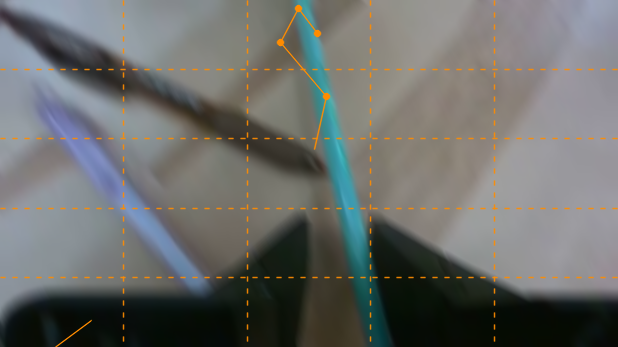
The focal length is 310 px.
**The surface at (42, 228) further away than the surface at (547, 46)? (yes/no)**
no

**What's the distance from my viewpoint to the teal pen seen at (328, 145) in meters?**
0.112 m

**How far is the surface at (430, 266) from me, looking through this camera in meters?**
0.070 m

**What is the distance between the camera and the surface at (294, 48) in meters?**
0.133 m

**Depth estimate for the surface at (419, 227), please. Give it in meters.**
0.114 m

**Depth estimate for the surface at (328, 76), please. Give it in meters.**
0.130 m

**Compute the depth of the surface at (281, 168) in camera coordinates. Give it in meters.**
0.115 m

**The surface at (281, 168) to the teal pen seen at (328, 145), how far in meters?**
0.019 m

